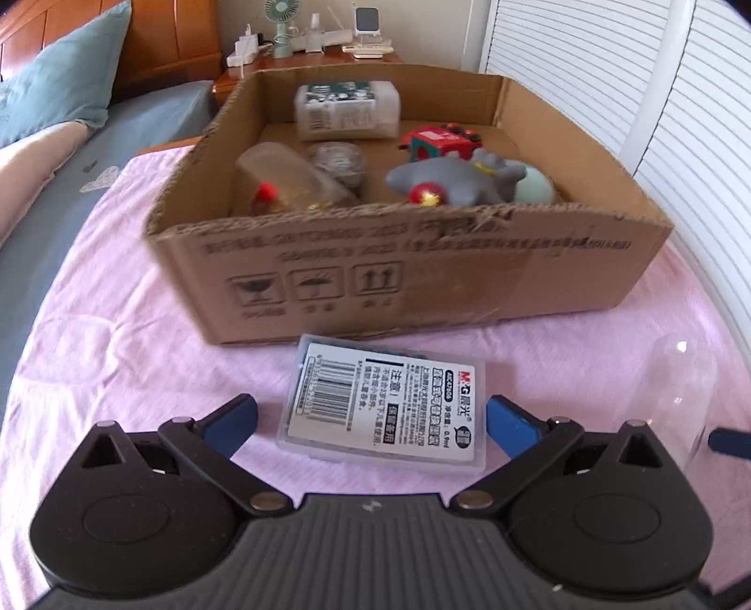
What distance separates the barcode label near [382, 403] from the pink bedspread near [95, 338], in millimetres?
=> 176mm.
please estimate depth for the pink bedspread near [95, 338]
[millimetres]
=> 164mm.
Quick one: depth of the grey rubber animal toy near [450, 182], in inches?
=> 5.9in.
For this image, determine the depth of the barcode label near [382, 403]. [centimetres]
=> 14.4cm.
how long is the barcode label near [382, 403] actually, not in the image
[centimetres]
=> 7.7cm.
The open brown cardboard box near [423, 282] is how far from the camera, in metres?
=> 0.144m.
